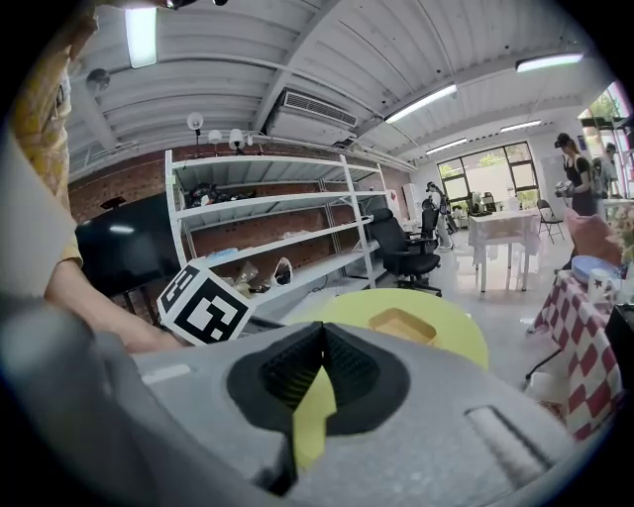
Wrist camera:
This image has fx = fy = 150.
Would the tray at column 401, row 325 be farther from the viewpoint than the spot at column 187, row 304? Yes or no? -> yes
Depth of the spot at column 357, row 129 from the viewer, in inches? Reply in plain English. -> The estimated depth of the spot at column 357, row 129 from the camera is 100.4 in.
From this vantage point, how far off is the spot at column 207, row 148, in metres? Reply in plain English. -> The z-distance from the camera to the spot at column 207, row 148 is 1.482 m.
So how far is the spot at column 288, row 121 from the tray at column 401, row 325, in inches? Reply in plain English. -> Between the spot at column 288, row 121 and the tray at column 401, row 325, the distance is 93.4 in.
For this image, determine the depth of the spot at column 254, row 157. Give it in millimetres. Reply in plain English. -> The range from the camera to the spot at column 254, row 157 is 1215 mm.
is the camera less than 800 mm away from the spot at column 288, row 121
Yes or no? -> no
